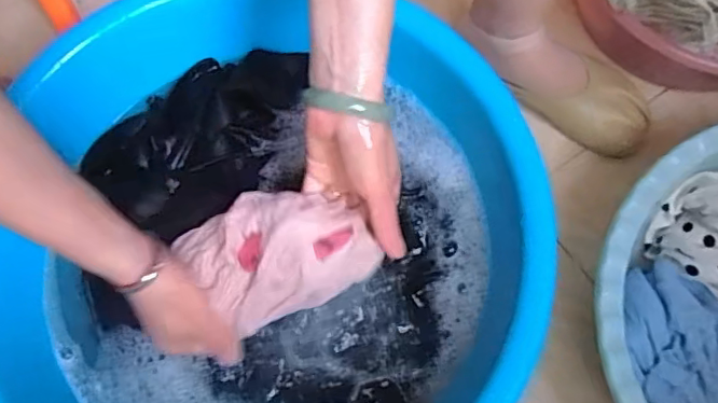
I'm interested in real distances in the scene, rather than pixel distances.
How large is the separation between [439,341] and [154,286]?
25.1 cm

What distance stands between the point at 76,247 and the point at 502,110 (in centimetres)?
34.7

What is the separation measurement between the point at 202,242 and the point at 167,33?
22.7 cm

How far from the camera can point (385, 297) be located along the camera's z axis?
560 millimetres

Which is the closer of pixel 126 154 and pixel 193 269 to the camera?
pixel 193 269

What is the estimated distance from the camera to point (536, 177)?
49.3 cm

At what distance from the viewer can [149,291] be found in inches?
17.93

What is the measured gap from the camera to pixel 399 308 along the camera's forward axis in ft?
1.830

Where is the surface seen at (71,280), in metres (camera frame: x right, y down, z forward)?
(-0.281, 0.078, 0.590)

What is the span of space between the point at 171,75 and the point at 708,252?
1.798 ft

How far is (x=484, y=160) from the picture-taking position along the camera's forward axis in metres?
0.574

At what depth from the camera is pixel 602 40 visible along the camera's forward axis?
0.697 metres

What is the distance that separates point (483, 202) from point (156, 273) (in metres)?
0.298

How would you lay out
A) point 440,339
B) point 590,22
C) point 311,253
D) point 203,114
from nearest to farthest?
point 311,253 < point 440,339 < point 203,114 < point 590,22

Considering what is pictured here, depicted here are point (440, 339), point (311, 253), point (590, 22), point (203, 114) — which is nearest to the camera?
point (311, 253)

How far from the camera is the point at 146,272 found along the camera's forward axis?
439 mm

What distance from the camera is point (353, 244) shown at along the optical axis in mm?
459

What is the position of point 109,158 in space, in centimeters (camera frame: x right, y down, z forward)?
(-25.2, -4.3, 60.7)

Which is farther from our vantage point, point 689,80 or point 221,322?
point 689,80

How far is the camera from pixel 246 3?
22.95 inches

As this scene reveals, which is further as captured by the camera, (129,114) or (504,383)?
(129,114)

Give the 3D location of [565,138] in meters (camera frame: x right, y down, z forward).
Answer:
(0.231, -0.071, 0.675)

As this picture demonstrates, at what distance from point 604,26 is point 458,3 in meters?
0.174
